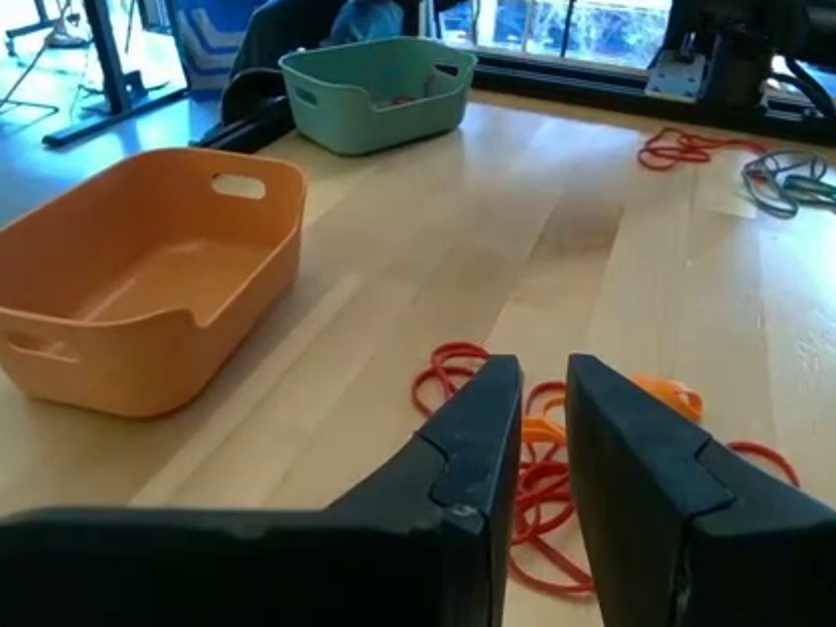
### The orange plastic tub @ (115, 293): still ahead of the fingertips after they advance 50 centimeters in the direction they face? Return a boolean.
False

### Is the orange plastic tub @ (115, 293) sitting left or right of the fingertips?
Left.

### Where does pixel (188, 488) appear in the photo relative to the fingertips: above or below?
Below.

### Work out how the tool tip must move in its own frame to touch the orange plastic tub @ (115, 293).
Left: 20.0 centimeters, down: 6.9 centimeters and forward: 21.4 centimeters.

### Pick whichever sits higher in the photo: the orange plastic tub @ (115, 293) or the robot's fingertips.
The orange plastic tub @ (115, 293).

